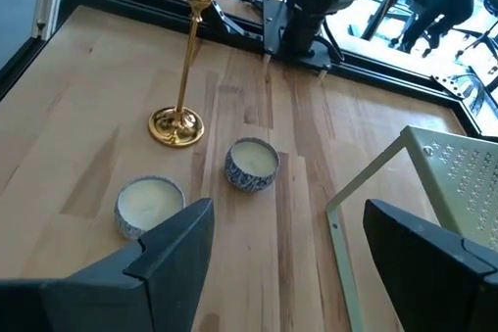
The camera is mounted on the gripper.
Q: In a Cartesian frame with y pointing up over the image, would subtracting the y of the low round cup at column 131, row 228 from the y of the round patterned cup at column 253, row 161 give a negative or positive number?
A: positive
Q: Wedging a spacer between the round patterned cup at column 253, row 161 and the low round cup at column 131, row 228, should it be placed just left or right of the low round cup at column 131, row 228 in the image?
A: right
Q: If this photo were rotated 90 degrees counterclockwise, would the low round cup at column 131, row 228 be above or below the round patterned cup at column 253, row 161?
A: below
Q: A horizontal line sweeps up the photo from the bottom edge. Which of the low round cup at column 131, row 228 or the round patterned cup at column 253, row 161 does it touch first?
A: the low round cup
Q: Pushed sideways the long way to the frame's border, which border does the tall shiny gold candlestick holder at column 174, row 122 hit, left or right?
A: right
